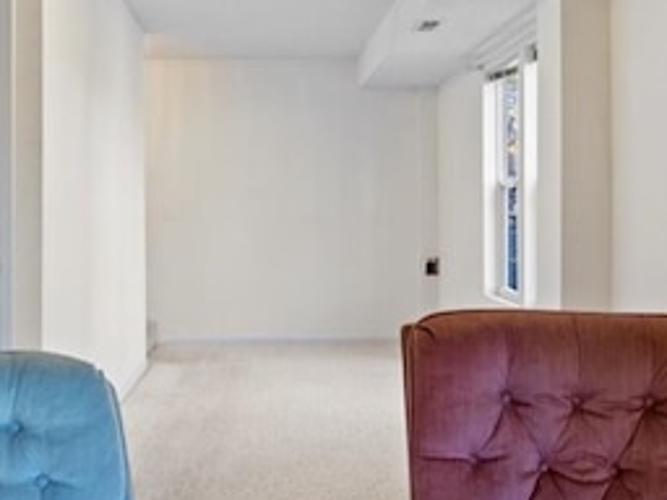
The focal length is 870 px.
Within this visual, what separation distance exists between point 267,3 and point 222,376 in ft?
8.44

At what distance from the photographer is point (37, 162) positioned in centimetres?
341

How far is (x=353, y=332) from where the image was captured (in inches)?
301

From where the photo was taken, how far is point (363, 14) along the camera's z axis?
5879 millimetres

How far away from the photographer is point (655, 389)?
1773mm

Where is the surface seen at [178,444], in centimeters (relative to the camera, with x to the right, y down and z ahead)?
(-79, 98, 438)

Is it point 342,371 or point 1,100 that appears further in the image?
point 342,371

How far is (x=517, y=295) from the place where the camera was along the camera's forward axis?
5.78 meters

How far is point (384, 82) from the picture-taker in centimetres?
729

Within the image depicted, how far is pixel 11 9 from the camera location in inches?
132

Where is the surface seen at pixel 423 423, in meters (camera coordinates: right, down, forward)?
(0.18, 0.35, 1.75)

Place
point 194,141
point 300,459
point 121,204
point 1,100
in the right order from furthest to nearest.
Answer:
point 194,141, point 121,204, point 300,459, point 1,100

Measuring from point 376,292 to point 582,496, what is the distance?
5.91 m

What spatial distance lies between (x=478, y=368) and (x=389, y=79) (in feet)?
18.5

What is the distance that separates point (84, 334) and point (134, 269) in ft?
5.78

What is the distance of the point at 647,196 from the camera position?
3.53 metres

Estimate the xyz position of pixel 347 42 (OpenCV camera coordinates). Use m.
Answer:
(0.10, -1.65, 6.85)

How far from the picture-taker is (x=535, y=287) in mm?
4605

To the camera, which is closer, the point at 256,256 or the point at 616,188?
the point at 616,188

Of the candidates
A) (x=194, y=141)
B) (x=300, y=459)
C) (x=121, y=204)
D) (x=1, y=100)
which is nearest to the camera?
(x=1, y=100)

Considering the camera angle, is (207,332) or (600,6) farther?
(207,332)

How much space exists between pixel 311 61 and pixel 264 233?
5.11ft

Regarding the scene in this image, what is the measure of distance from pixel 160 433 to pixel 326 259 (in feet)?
10.7
